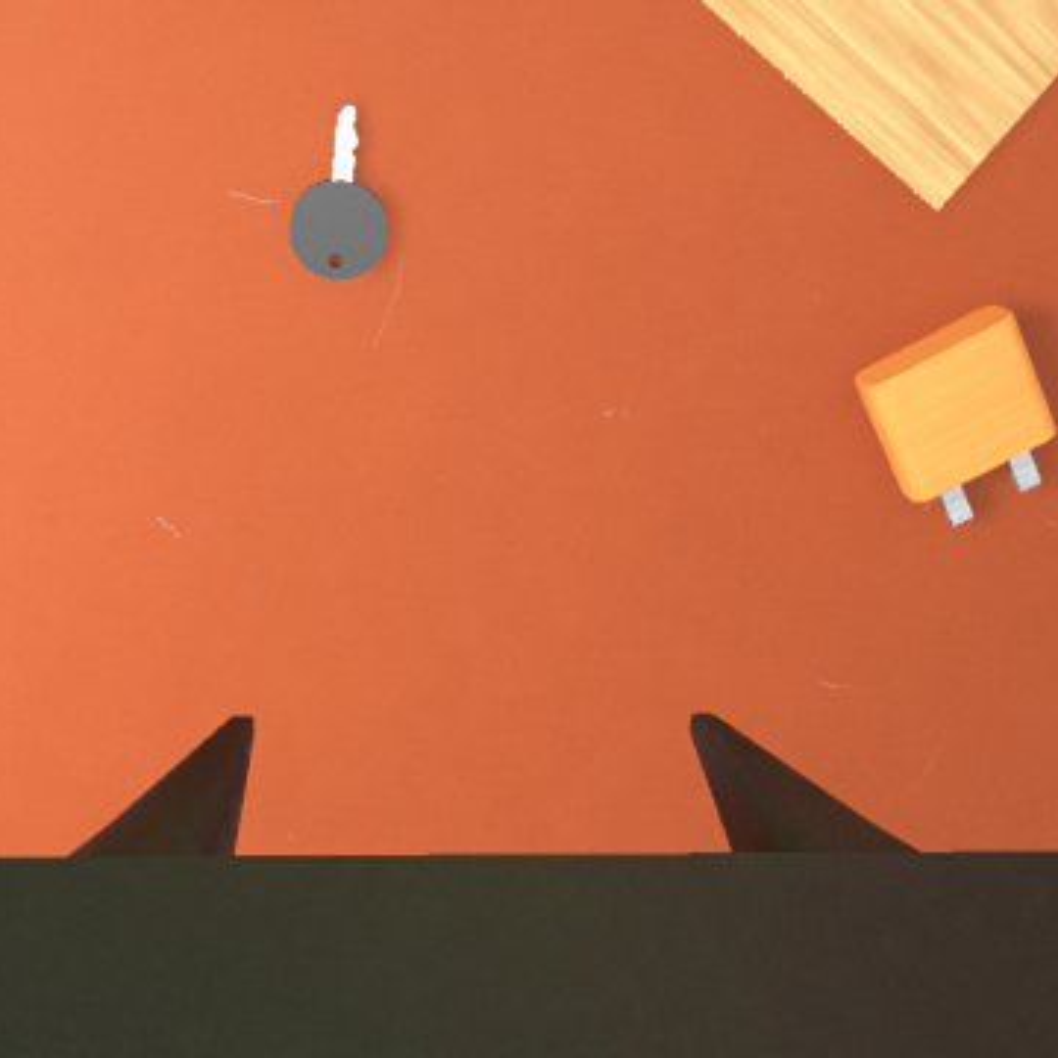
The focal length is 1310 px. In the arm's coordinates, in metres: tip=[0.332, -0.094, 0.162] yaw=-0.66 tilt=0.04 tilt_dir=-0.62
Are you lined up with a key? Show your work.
Key: at (339, 216)
Spot straight below the gripper: (398, 316)
Offset right in the picture: about -0.016 m
Offset up in the picture: about 0.029 m
Picture right, in the arm's axes = (cos(yaw), sin(yaw)) = (cos(-0.66), sin(-0.66)) = (0.790, -0.613)
Picture up, in the arm's axes = (-sin(yaw), cos(yaw)) = (0.613, 0.790)
Move = offset right * picture right + offset up * picture up = -0.016 * (0.790, -0.613) + 0.029 * (0.613, 0.790) = (0.005, 0.033) m
Target = tip + move = (0.332, -0.094) + (0.005, 0.033) = (0.337, -0.061) m
Length of the move = sqrt(0.005^2 + 0.033^2) = 0.033 m
Lined up (within 0.02 m)? 0.033 >= 0.02, so no
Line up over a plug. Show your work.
Plug: at (959, 409)
Spot straight below the gripper: (398, 316)
Offset right in the picture: about 0.162 m
Offset up in the picture: about -0.026 m
Picture right, in the arm's axes = (cos(yaw), sin(yaw)) = (cos(-0.66), sin(-0.66)) = (0.790, -0.613)
Picture up, in the arm's axes = (-sin(yaw), cos(yaw)) = (0.613, 0.790)
Move = offset right * picture right + offset up * picture up = 0.162 * (0.790, -0.613) + (-0.026) * (0.613, 0.790) = (0.112, -0.120) m
Target = tip + move = (0.332, -0.094) + (0.112, -0.120) = (0.444, -0.214) m
Length of the move = sqrt(0.112^2 + (-0.120)^2) = 0.164 m
Lined up already (within 0.02 m)? 0.164 >= 0.02, so no
